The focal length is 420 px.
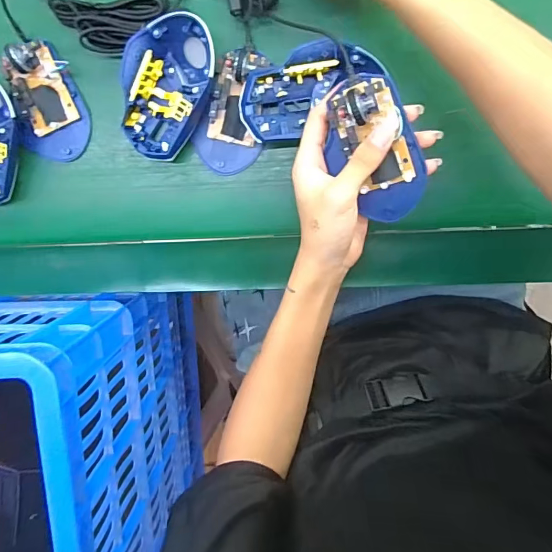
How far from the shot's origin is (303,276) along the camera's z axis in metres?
0.348

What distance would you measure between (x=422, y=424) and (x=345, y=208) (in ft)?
0.687

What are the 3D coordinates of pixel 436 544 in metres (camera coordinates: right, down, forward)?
(0.097, 0.162, 0.269)

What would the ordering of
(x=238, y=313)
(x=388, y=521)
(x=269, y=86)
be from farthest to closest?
(x=238, y=313)
(x=269, y=86)
(x=388, y=521)

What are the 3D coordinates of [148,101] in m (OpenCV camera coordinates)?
(-0.113, -0.154, 0.351)

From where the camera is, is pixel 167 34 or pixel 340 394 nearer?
pixel 167 34

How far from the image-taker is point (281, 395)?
387mm

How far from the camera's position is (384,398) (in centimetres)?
40.2

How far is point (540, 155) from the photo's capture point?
28.0cm

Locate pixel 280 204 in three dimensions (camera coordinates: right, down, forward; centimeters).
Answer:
(0.4, -6.9, 39.3)

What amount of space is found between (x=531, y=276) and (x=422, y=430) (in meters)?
0.224

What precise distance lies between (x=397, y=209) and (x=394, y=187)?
0.71 inches

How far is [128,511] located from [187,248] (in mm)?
284

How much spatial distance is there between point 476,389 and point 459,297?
11.1 cm

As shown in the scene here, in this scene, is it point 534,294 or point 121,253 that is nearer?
point 121,253

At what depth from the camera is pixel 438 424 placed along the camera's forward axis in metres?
0.373

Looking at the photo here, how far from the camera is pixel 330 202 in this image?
30.6 centimetres

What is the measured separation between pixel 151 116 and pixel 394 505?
37.2 cm

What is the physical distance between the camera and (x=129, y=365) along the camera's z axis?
0.449 metres

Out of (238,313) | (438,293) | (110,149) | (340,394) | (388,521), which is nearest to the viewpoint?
(388,521)

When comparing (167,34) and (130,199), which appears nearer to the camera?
(167,34)

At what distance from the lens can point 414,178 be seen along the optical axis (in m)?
0.315

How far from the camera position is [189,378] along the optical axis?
0.678 metres
